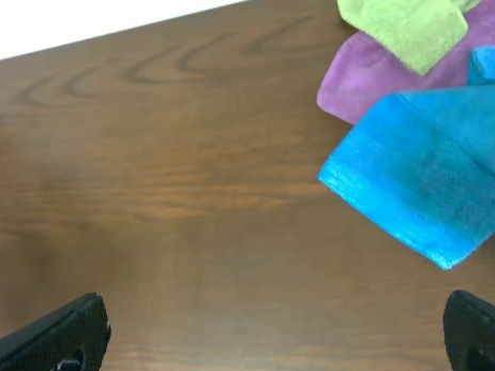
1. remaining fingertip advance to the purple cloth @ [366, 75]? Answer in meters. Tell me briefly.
Estimated 0.371 meters.
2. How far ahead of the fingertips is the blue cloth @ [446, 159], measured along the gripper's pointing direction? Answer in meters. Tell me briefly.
0.270 meters.
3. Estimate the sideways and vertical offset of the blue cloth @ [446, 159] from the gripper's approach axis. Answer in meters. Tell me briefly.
You'd move 0.181 meters right and 0.047 meters down.
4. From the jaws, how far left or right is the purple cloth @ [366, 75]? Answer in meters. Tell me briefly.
0.115 meters right, roughly.
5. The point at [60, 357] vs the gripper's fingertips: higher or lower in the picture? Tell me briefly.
The point at [60, 357] is lower in the picture.
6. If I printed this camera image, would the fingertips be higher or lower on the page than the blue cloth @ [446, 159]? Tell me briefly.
In the camera image, the fingertips appear lower than the blue cloth @ [446, 159].
